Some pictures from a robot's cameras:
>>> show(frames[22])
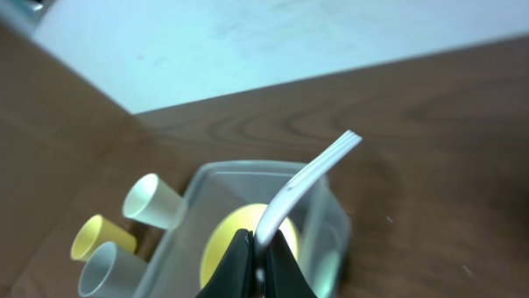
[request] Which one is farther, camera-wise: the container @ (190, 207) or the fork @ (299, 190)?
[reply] the container
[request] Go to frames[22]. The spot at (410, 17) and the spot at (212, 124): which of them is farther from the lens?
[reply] the spot at (212, 124)
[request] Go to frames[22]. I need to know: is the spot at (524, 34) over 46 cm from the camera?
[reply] no
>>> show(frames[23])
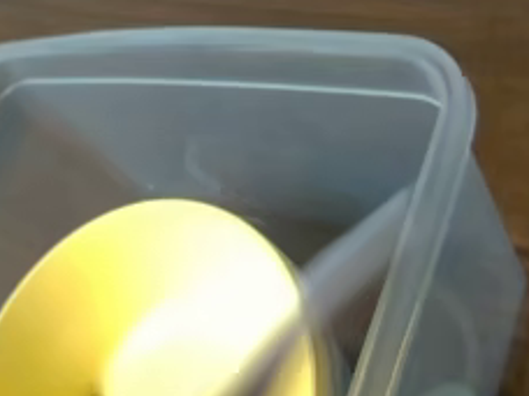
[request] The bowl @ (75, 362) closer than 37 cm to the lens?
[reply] yes
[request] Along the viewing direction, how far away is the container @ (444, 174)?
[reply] 14.3 cm
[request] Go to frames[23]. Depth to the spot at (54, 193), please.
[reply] 26.9 cm
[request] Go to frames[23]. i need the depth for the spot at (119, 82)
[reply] 21.3 cm
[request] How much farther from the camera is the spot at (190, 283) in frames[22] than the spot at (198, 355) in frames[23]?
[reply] 9.7 cm
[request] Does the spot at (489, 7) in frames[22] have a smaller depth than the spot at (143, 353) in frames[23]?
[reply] no
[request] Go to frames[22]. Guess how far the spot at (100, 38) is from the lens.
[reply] 64.0 cm
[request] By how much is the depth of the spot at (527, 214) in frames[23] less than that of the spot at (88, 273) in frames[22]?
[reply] 17.4 cm
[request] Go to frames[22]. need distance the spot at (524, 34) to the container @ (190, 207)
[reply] 42.6 cm
